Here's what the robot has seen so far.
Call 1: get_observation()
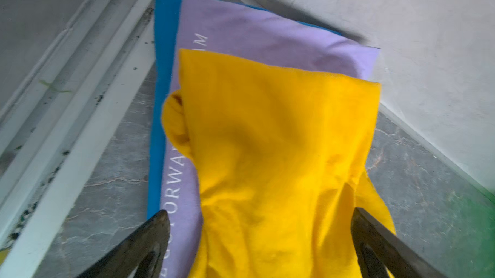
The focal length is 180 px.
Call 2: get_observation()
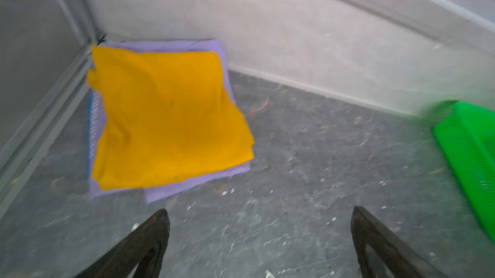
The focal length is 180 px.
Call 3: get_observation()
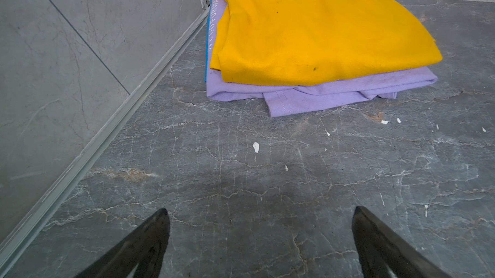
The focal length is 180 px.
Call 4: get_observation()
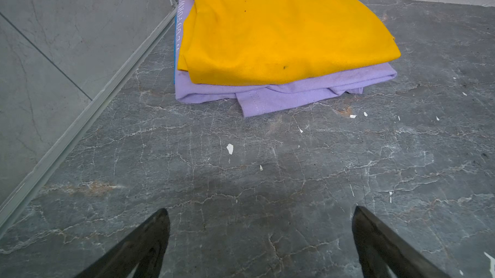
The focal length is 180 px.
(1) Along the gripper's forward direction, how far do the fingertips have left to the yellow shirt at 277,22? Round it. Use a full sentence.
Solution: The forward distance from the fingertips along the gripper's axis to the yellow shirt at 277,22 is 13 centimetres.
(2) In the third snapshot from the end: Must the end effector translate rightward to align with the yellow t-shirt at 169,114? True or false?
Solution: False.
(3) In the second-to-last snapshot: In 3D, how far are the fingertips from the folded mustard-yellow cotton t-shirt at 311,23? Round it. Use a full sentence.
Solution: The Euclidean distance from the gripper fingertips to the folded mustard-yellow cotton t-shirt at 311,23 is 16 centimetres.
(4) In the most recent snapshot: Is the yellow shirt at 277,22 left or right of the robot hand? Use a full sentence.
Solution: The yellow shirt at 277,22 lies to the gripper's right.
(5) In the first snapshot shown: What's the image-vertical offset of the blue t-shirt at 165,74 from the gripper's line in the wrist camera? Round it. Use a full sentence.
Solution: Aligning the fingers with the blue t-shirt at 165,74, as seen in the wrist camera, takes a vertical move of 5 centimetres up.
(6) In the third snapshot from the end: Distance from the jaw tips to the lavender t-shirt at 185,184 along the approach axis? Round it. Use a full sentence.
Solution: The approach-axis offset between the TCP and the lavender t-shirt at 185,184 is 16 centimetres.
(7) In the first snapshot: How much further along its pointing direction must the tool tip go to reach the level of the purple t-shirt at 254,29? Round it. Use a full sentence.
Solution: The purple t-shirt at 254,29 lies ahead of the gripper tips, along the gripper axis, by 11 centimetres.
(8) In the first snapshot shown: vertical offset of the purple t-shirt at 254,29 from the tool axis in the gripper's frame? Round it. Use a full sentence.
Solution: Relative to where the jaws point in the wrist view, the purple t-shirt at 254,29 is 8 centimetres up.
